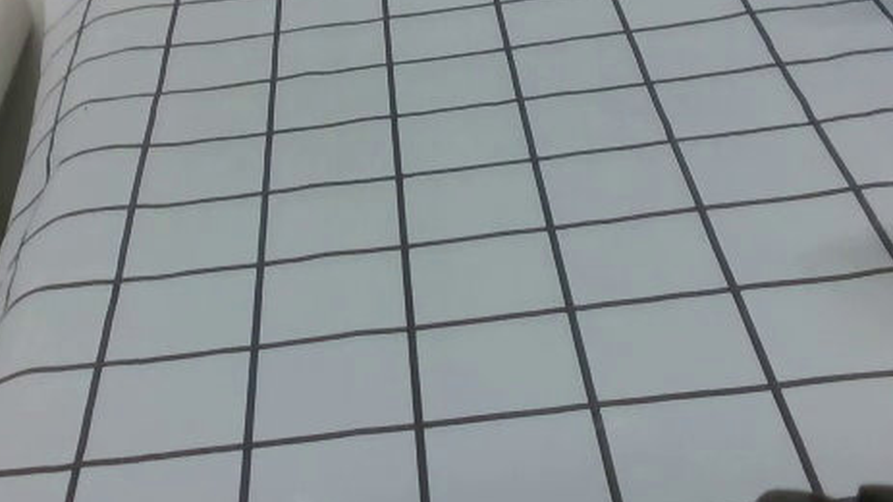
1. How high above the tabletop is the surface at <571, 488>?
0.000 m.
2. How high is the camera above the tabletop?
0.230 m.
